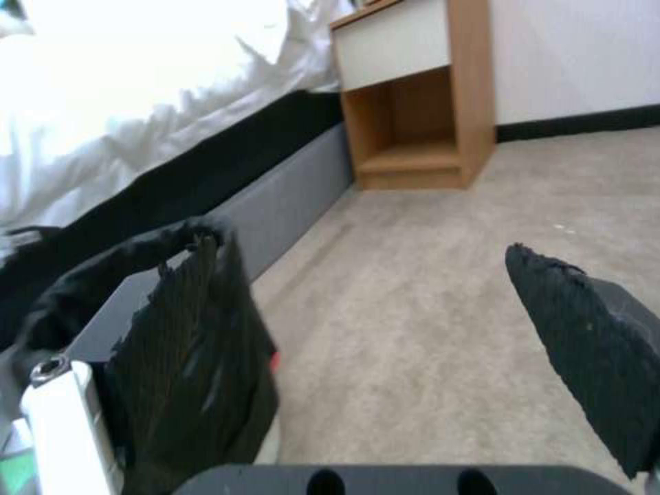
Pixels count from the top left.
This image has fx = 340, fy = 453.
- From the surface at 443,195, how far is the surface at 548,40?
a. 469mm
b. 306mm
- a.
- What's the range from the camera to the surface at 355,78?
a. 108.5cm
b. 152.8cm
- a.
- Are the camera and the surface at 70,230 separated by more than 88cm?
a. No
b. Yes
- a.
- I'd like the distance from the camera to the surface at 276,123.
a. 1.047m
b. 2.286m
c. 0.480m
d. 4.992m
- a.
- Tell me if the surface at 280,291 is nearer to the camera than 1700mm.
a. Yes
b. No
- a.
